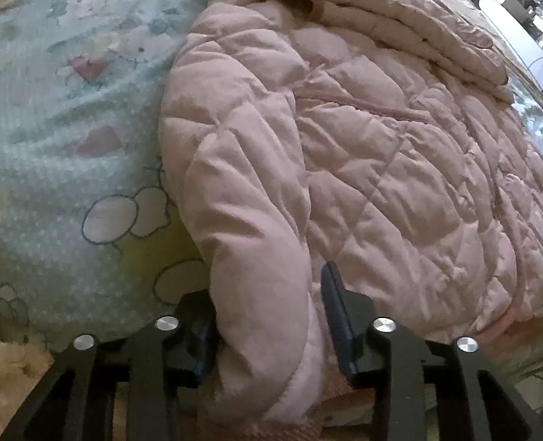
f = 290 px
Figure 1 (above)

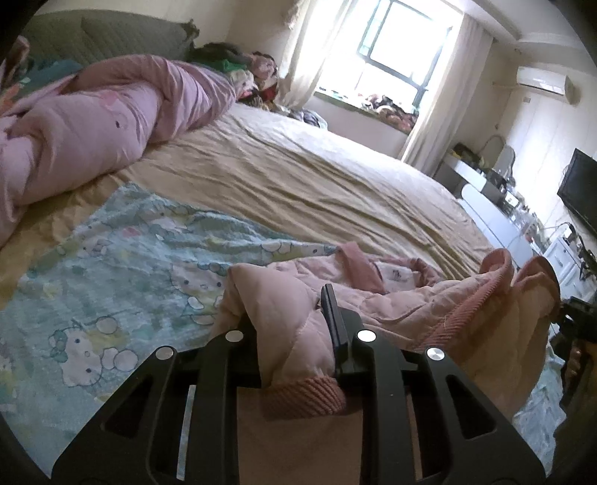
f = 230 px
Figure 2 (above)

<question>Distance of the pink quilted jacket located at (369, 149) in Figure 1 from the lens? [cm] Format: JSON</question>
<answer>{"result_cm": 16.7}</answer>
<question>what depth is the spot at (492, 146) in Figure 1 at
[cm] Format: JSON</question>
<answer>{"result_cm": 24.9}</answer>
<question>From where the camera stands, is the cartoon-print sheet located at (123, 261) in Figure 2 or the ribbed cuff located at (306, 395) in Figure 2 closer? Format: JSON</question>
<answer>{"result": "ribbed cuff"}</answer>
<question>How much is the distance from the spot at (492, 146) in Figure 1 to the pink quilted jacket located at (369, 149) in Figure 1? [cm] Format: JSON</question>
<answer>{"result_cm": 21.5}</answer>
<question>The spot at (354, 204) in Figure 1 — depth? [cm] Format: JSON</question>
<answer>{"result_cm": 15.4}</answer>
